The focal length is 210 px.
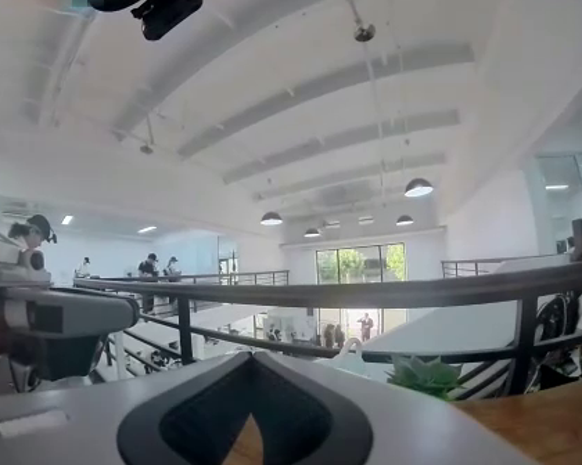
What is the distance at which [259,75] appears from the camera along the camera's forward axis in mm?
2681

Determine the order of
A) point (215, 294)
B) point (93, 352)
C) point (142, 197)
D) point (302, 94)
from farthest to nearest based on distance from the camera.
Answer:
1. point (142, 197)
2. point (302, 94)
3. point (215, 294)
4. point (93, 352)

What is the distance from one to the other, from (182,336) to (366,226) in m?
6.27

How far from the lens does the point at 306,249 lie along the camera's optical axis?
21.708 feet

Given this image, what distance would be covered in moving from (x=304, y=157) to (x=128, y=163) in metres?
3.65

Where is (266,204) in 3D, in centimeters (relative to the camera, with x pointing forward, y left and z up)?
(637.9, 72.9, 87.7)

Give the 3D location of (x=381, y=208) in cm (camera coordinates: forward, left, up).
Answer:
(639.7, -279.5, 76.0)

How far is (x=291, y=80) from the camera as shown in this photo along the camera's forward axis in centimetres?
289.1

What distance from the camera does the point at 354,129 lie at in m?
4.11

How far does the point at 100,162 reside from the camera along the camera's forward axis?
2789 mm

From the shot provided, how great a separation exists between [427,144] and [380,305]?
4948mm

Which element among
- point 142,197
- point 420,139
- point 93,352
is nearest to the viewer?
point 93,352

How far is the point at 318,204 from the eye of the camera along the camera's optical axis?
6.60 meters

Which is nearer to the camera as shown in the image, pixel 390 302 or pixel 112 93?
pixel 390 302

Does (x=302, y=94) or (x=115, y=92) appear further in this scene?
(x=302, y=94)

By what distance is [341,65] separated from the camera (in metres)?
2.67

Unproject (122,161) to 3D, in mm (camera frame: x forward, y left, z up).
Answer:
(3148, 3137, 1457)

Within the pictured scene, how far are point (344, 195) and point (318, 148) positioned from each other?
216.5 centimetres

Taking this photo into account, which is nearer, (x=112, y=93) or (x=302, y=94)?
(x=112, y=93)

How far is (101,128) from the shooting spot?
2467 mm

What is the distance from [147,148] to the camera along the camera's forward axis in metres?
2.56

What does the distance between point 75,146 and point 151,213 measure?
195.4 cm

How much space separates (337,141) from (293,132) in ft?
3.18
